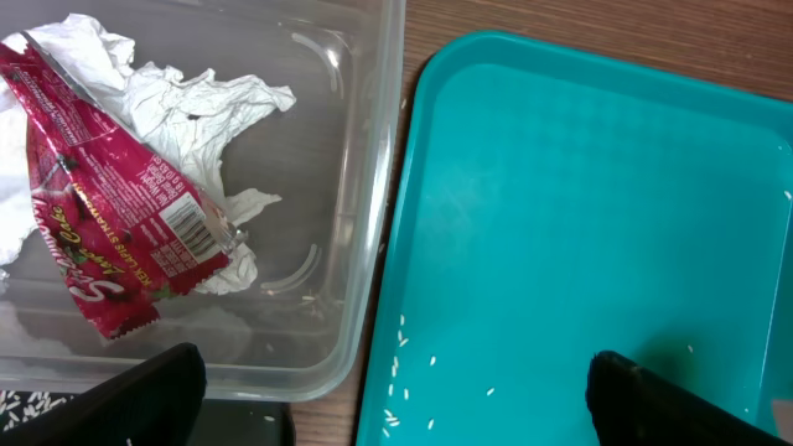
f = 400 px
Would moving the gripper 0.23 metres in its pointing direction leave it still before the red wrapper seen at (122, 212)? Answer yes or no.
no

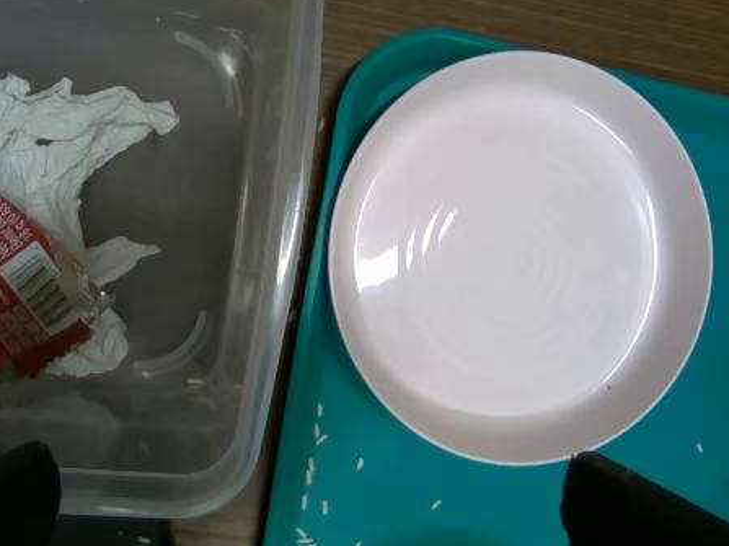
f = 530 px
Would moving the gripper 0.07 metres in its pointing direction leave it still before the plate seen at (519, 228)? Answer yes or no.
yes

